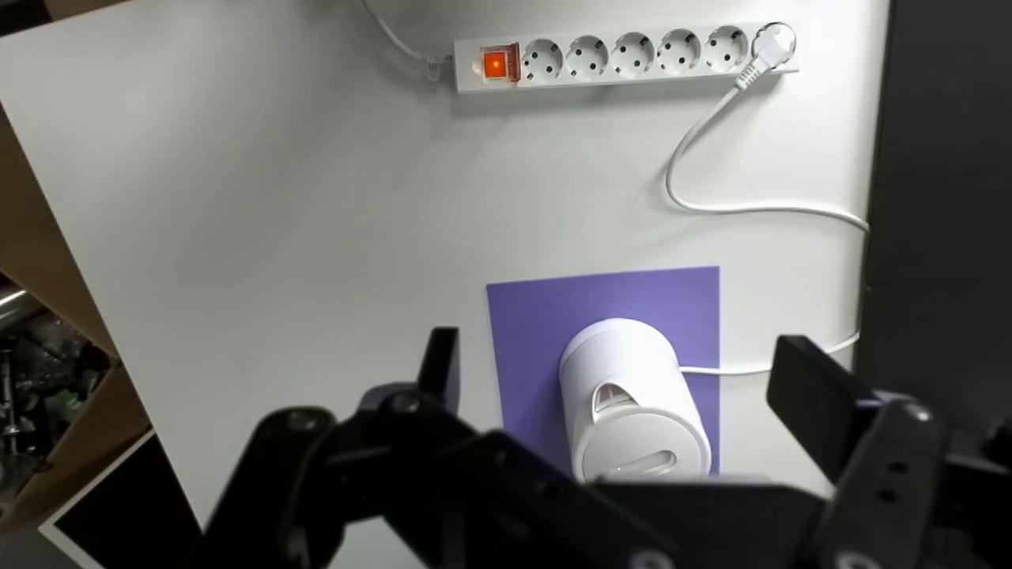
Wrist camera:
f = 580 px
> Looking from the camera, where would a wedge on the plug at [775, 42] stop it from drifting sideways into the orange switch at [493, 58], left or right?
Left.
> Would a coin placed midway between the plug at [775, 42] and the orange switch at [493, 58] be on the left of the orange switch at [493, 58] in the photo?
No.
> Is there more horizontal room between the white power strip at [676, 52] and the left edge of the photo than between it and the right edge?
Yes.
